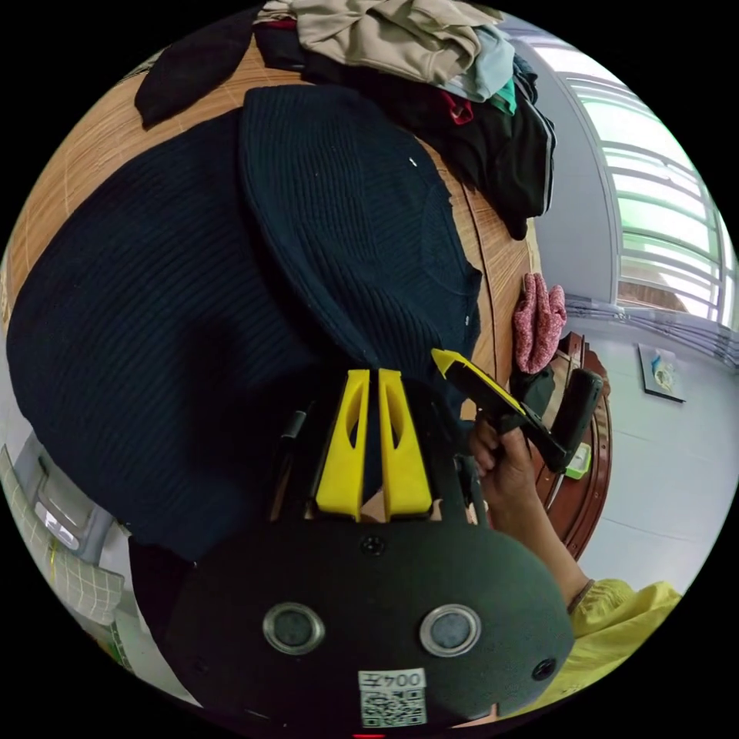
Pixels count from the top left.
Operator: how much further back is the spot at [495, 219] compared to the spot at [312, 218]
Give it in millimeters. Format: JSON
Robot: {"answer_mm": 334}
Operator: does the spot at [202, 508] sit further than 400 mm away from the lens
Format: JSON
Robot: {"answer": false}
Operator: What depth does the camera see the spot at [202, 517] at in millimeters? Format: JSON
Robot: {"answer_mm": 172}
